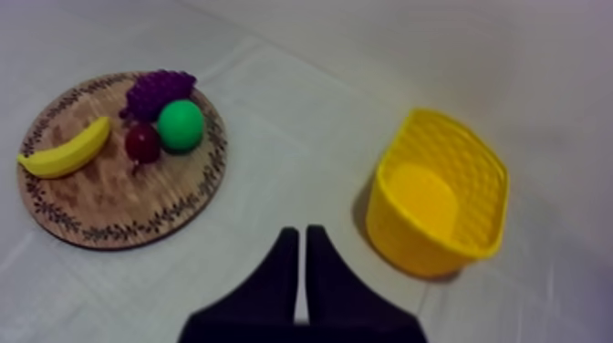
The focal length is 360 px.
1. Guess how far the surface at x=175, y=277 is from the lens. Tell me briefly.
It's roughly 0.359 m from the lens.
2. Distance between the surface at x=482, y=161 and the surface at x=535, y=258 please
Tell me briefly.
About 0.218 m.
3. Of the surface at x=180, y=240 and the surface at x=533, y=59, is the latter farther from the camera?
Yes.
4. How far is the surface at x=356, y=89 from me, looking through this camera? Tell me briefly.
The camera is 0.651 m from the surface at x=356, y=89.
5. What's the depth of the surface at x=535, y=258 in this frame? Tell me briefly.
Somewhere near 0.532 m.
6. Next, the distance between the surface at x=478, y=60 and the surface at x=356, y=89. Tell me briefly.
About 0.233 m, straight-line.
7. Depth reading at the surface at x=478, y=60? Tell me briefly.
Approximately 0.537 m.
